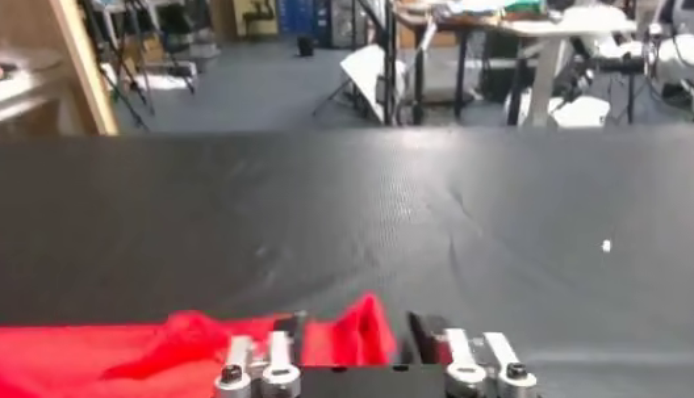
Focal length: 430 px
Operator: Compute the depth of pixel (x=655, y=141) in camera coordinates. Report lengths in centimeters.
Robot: 46.2
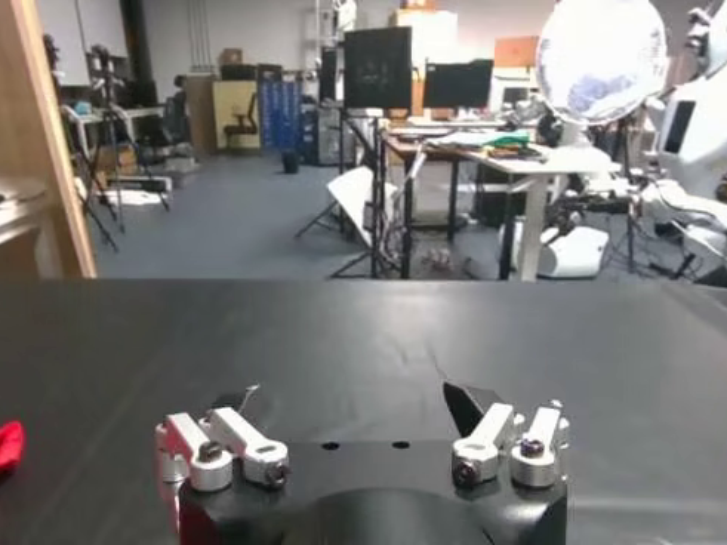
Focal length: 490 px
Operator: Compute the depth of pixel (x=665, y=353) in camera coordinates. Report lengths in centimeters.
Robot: 47.2
